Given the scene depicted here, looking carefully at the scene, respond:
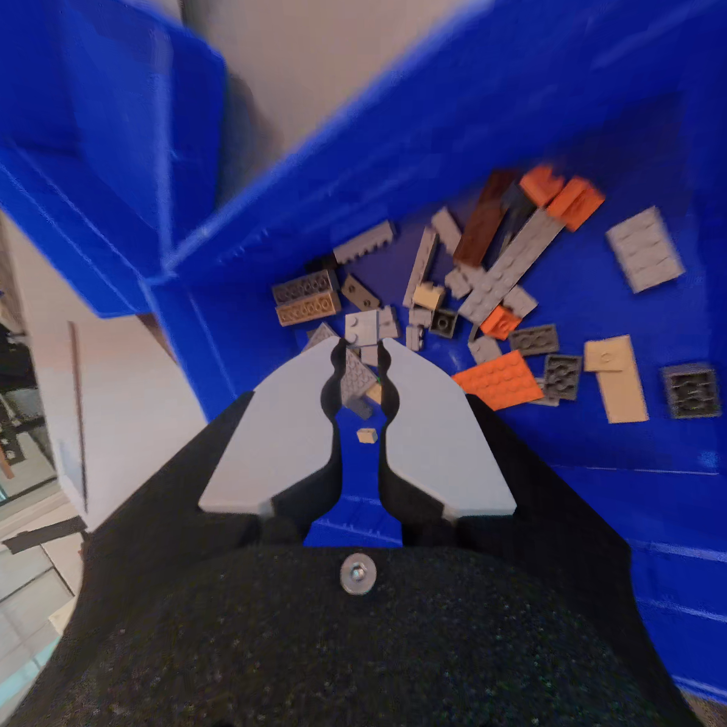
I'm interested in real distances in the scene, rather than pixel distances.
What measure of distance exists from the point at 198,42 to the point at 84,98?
26.3 cm

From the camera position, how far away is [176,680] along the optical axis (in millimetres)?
38

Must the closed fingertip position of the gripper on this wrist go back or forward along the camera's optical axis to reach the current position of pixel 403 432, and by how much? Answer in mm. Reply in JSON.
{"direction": "back", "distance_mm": 63}

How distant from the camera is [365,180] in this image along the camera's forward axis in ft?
0.452

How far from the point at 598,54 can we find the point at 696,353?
0.448ft

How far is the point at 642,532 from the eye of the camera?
0.490 feet

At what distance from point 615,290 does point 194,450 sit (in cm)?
19.6

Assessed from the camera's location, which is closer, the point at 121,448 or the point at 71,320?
the point at 71,320

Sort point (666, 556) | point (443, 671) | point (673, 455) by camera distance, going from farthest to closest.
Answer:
point (673, 455), point (666, 556), point (443, 671)

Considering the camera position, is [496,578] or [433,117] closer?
[496,578]

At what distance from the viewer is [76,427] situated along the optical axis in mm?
634

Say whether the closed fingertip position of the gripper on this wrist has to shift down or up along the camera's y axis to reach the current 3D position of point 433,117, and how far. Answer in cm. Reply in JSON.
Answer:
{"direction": "up", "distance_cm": 7.7}

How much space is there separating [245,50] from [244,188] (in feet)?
0.285

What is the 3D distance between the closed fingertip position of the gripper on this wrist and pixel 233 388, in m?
0.140

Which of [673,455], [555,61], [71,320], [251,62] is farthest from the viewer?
[71,320]

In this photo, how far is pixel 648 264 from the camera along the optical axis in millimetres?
138

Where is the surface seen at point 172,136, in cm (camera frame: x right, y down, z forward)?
(-12.5, -14.8, 19.9)

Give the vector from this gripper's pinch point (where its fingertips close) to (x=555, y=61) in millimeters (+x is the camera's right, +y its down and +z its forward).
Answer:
(61, -85, -49)

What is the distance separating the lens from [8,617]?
168.86 inches

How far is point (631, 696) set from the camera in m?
0.038

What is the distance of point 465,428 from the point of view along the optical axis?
8.2 cm

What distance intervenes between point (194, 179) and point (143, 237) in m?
0.150

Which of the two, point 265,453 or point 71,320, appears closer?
point 265,453

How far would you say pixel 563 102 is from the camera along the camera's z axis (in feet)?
0.384

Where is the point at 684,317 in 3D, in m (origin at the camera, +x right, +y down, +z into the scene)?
(0.152, -0.022, 0.145)

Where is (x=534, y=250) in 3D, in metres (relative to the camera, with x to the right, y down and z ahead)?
(0.090, -0.060, 0.161)

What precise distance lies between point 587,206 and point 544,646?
0.174 meters
